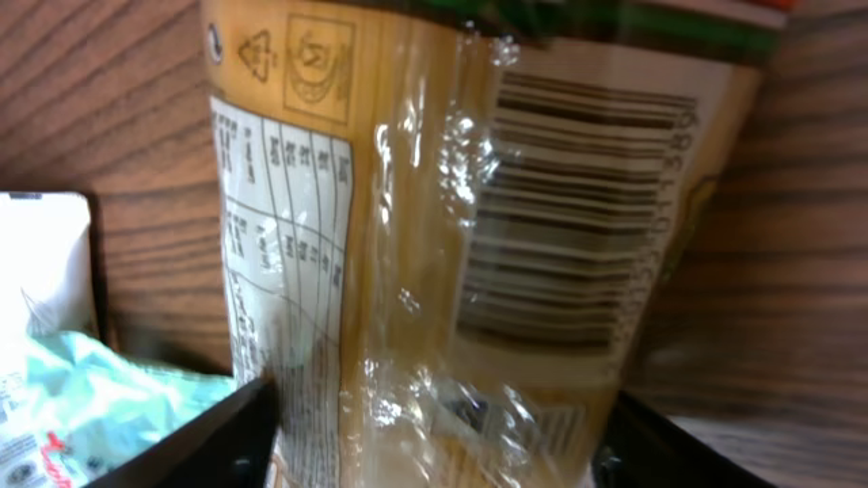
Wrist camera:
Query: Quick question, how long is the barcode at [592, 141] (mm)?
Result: about 34 millimeters
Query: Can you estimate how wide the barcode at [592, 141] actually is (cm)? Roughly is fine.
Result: about 2 centimeters
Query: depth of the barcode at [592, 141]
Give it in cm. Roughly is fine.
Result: about 5 centimeters
